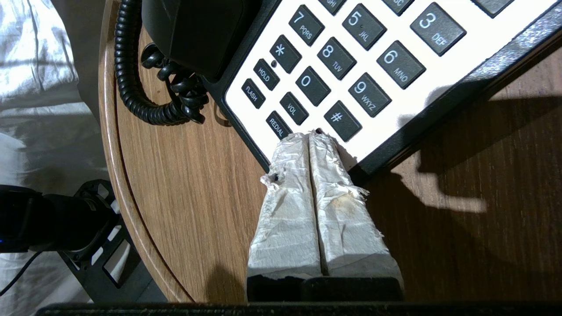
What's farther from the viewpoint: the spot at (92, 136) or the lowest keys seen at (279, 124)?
spot at (92, 136)
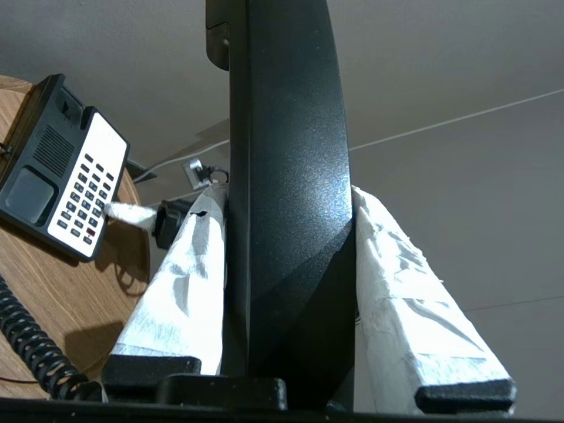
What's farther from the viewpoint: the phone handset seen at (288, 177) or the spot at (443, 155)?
spot at (443, 155)
